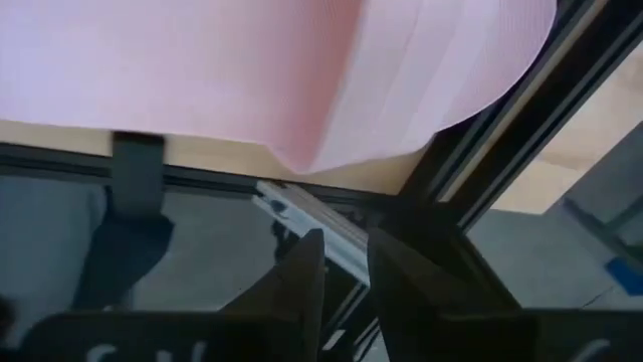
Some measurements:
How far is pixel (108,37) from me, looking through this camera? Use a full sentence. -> The distance from the camera to pixel (108,37) is 5.4 in.
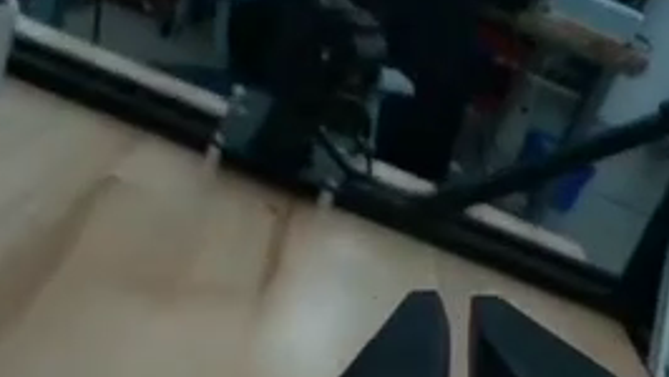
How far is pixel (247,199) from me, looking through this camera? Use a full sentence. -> The distance from the camera to pixel (247,199) is 27.5 in.
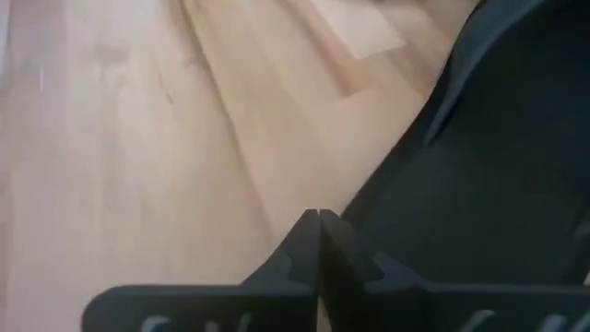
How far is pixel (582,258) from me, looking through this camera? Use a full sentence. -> The distance from the camera to pixel (582,258) is 4.8 in.
